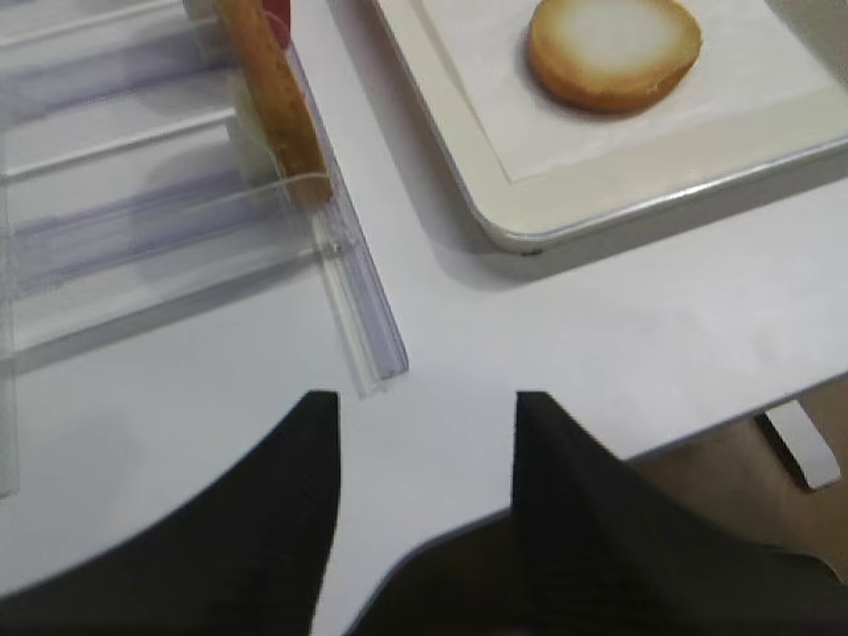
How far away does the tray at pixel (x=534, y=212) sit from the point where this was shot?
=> 338 millimetres
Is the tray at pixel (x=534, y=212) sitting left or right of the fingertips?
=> right
